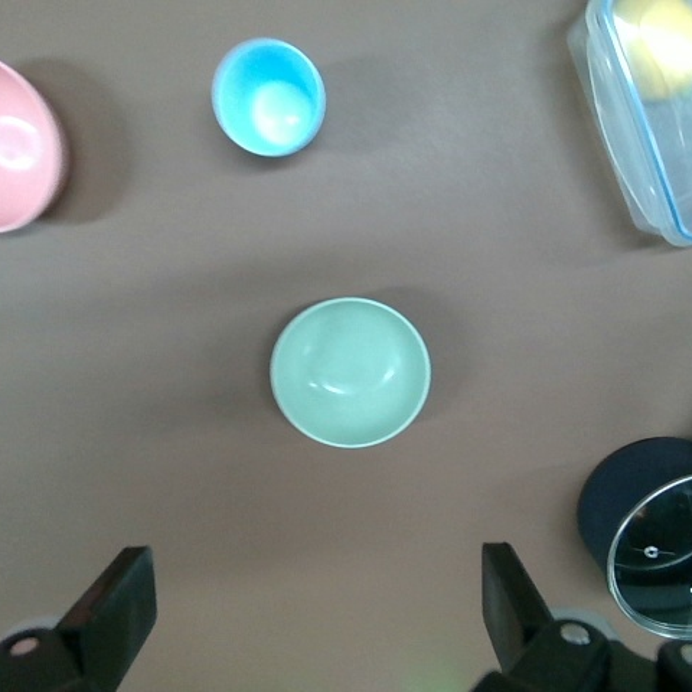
lateral correction for the green bowl at (351,361) = Right 0.9cm.
lateral correction for the blue bowl at (268,87) = Left.
Up or down in image to aim the gripper at the blue bowl at (268,87) = Up.
the blue bowl at (268,87) ahead of fingertips along the approach axis = 32.2cm.
